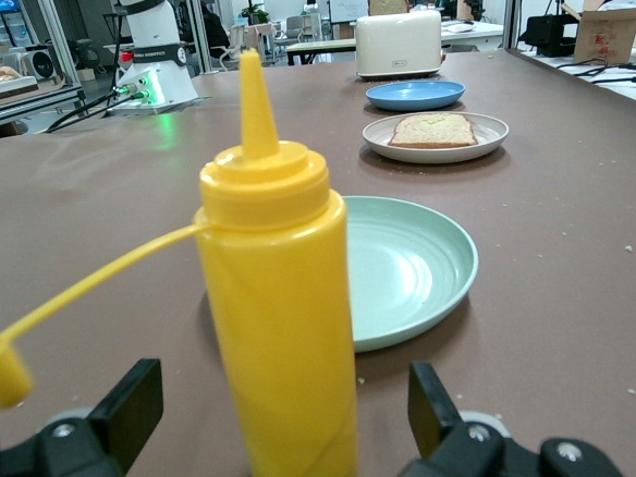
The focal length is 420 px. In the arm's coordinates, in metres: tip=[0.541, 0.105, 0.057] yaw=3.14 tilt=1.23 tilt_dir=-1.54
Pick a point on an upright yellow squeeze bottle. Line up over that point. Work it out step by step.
Upright yellow squeeze bottle: at (283, 326)
Where the gripper would land: (289, 371)
Gap right in the image: about 0.005 m
Gap up in the image: about -0.023 m, ignoring height (the point only appears above the landing spot because of the viewpoint)
Image right, in the arm's axes = (cos(yaw), sin(yaw)) = (cos(3.14), sin(3.14)) = (-1.000, 0.002)
Image up, in the arm's axes = (-sin(yaw), cos(yaw)) = (-0.002, -1.000)
Move = gap right * image right + gap up * image up = 0.005 * (-1.000, 0.002) + (-0.023) * (-0.002, -1.000) = (-0.005, 0.023) m
Target = tip + move = (0.541, 0.105) + (-0.005, 0.023) = (0.536, 0.128) m
Distance to move = sqrt((-0.005)^2 + 0.023^2) = 0.024 m
Lined up before the move (within 0.02 m)? 0.024 >= 0.02, so no
